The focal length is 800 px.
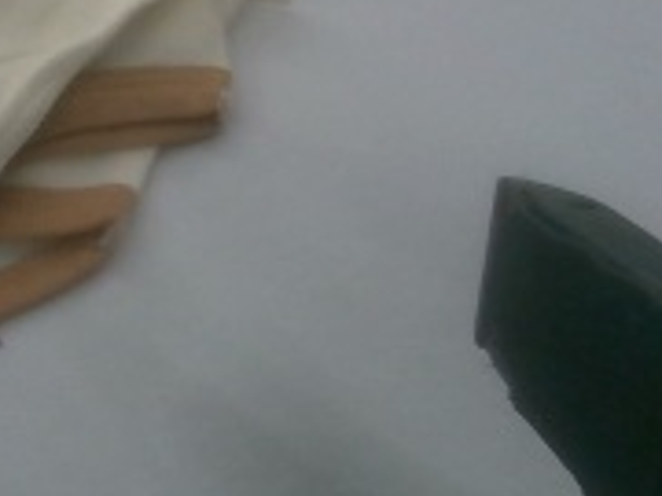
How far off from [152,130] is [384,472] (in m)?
0.083

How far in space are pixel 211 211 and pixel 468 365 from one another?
0.186 ft

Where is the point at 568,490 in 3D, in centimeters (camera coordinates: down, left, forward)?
(3.8, -3.6, 14.2)

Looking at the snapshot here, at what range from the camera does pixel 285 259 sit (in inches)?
6.29

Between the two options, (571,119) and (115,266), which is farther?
(571,119)

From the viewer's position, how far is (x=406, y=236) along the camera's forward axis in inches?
6.50

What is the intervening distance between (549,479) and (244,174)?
7.9 centimetres

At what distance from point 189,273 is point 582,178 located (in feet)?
0.274

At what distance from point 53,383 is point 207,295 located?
0.109ft

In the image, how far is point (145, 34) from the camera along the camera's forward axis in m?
0.175

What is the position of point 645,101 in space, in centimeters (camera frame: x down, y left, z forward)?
(-3.3, -6.7, 19.2)

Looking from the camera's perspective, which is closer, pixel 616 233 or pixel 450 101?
pixel 616 233

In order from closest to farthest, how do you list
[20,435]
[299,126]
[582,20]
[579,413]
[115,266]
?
[579,413] < [20,435] < [115,266] < [299,126] < [582,20]

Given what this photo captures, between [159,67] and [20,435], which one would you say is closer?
[20,435]

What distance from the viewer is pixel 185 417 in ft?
0.460

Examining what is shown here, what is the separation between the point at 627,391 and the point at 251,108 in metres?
0.117

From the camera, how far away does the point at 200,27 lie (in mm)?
181

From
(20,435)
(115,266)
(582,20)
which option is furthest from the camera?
(582,20)

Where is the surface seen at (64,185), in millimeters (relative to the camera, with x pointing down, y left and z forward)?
(-12, 53, 153)

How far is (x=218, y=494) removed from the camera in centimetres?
13.4

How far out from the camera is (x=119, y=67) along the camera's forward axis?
0.556ft

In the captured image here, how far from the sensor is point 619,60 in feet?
0.650

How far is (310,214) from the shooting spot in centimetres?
16.6
